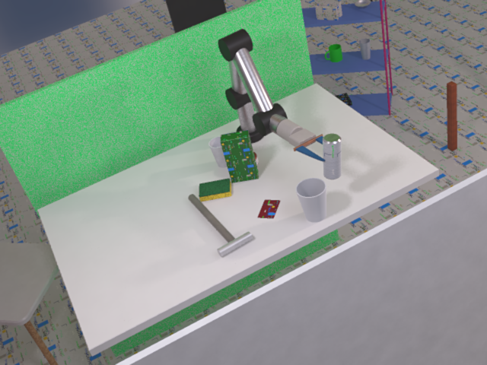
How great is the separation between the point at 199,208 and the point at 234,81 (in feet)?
1.495

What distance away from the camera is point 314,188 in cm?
192.8

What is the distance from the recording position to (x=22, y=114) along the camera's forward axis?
6.978 ft

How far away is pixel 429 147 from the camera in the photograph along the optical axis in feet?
11.658

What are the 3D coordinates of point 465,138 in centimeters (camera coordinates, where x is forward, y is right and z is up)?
(355.0, 123.5, 24.4)

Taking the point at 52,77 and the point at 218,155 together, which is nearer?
the point at 218,155

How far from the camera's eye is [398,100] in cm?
397.7

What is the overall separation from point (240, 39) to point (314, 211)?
0.612m

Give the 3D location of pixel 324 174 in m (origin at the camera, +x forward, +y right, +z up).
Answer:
(1.897, 0.241, 0.024)

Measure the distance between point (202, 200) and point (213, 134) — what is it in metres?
0.388

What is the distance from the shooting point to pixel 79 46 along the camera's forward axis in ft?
18.642

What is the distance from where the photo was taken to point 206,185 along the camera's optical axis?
6.997 ft

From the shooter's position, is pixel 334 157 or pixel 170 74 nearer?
pixel 334 157

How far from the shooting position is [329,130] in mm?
2279

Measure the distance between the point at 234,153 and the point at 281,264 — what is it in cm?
110.4

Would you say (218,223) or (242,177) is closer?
(218,223)

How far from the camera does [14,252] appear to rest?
112.64 inches

